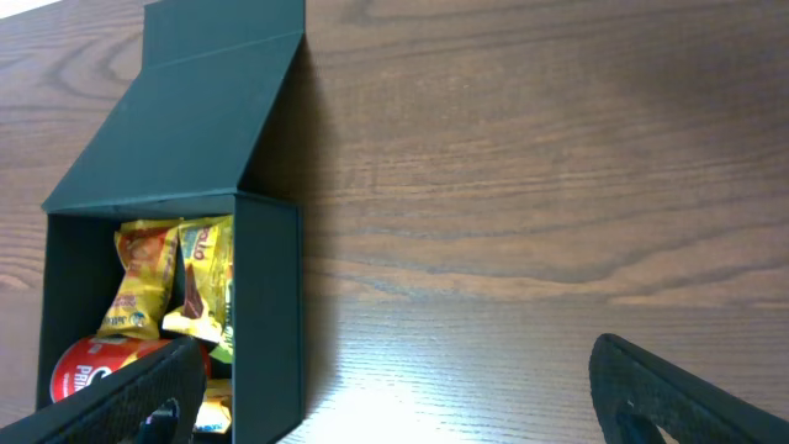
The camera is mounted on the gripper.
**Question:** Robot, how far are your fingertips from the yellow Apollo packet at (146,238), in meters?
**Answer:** 0.348 m

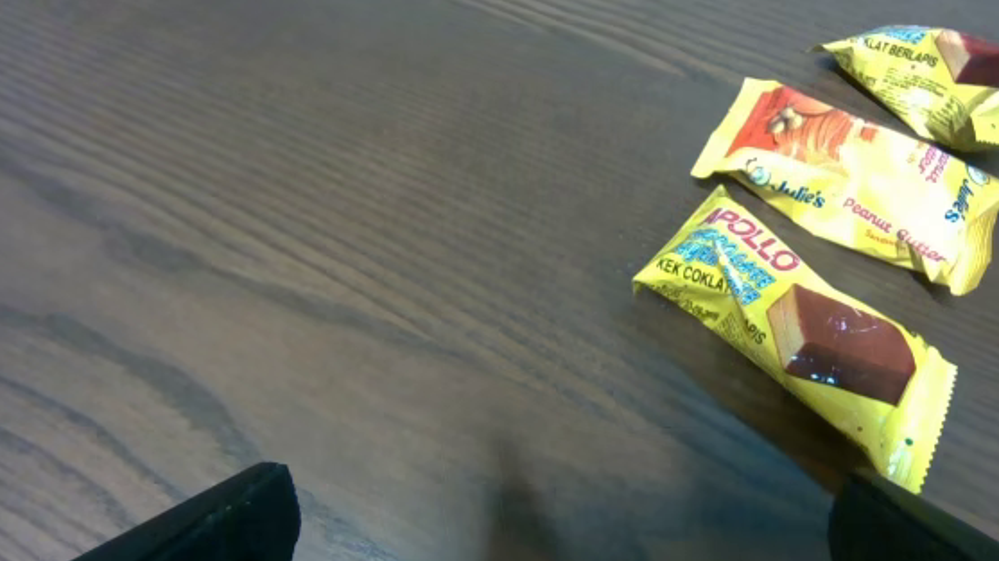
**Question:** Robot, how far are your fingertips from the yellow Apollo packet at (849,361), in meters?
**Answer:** 0.127 m

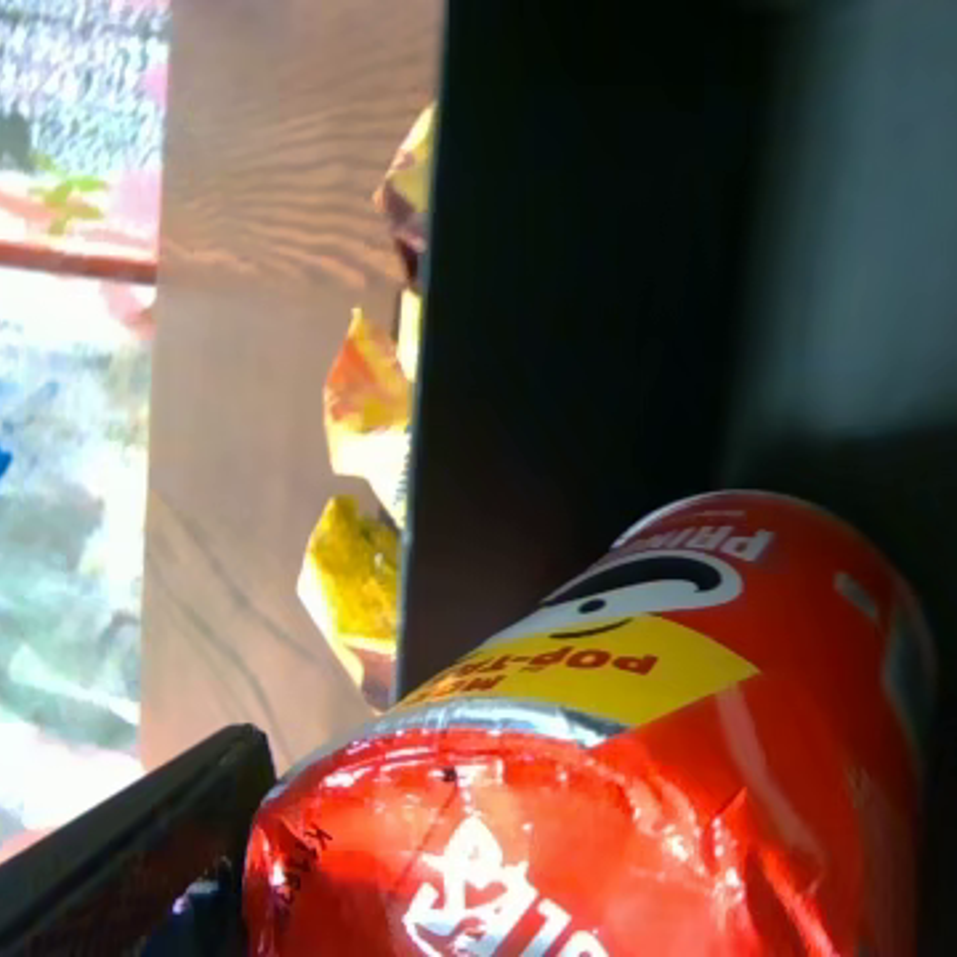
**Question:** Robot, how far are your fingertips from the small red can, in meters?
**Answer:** 0.027 m

